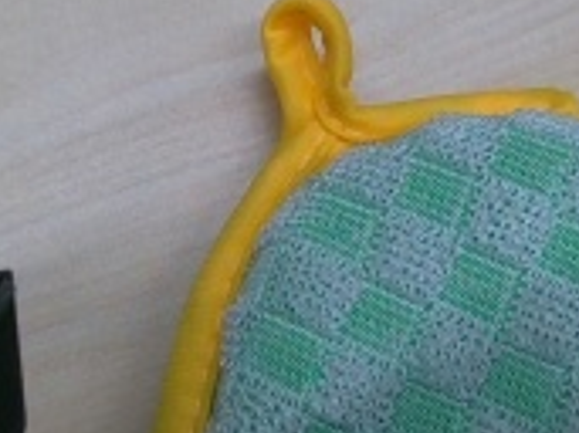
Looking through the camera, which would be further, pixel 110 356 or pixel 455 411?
pixel 110 356

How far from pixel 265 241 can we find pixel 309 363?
22mm

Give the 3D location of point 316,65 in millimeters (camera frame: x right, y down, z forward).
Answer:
(5, -29, 147)

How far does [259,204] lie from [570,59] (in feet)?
0.259

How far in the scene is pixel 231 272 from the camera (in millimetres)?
126

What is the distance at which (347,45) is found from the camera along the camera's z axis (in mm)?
142

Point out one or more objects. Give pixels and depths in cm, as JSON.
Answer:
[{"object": "pot holder", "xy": [438, 407], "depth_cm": 11.2}]

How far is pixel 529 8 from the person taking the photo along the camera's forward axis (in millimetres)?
166

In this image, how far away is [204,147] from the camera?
0.497ft

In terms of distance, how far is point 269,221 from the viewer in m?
0.125

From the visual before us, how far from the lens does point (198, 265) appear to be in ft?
0.476

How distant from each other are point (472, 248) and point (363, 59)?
0.057 m

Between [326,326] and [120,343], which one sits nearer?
[326,326]

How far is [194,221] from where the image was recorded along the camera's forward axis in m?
0.147

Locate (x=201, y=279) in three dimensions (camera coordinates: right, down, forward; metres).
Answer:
(-0.016, 0.011, 0.127)

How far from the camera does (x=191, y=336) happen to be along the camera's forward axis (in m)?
0.122

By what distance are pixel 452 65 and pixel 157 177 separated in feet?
0.219

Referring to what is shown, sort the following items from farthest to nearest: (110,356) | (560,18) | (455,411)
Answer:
(560,18) > (110,356) > (455,411)
